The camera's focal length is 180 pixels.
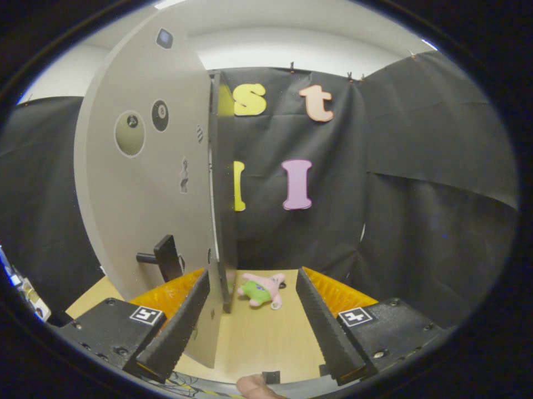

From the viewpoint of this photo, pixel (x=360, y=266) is 86.7 cm away.
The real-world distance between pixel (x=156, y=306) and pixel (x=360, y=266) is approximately 107.2 cm.
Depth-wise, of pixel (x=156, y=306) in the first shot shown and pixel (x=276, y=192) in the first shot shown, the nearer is pixel (x=156, y=306) in the first shot shown.
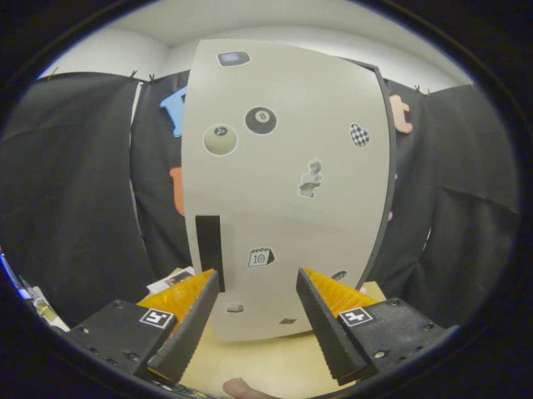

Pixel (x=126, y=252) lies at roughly 73.2 cm from the camera.
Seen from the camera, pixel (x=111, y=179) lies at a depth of 66.2 cm.
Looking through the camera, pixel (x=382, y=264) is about 81.4 cm away.
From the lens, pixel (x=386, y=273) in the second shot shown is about 81.1 cm away.
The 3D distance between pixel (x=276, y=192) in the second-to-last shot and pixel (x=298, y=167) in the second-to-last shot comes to 18.3 cm.
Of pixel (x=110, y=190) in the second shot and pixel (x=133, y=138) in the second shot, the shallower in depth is pixel (x=110, y=190) in the second shot.
